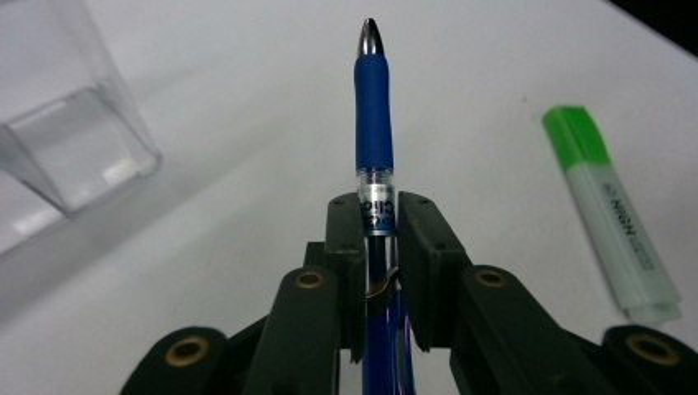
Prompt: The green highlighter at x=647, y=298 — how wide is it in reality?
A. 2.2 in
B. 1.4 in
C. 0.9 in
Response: C

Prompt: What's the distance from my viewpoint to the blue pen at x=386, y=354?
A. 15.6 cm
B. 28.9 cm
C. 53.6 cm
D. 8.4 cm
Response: D

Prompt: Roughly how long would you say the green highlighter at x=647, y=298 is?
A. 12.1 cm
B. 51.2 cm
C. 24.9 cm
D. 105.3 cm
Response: A

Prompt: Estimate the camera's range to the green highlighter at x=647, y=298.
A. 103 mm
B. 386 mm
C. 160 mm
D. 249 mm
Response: C

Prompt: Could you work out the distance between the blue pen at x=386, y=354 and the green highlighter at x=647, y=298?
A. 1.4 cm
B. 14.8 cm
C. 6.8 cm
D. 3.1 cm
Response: B

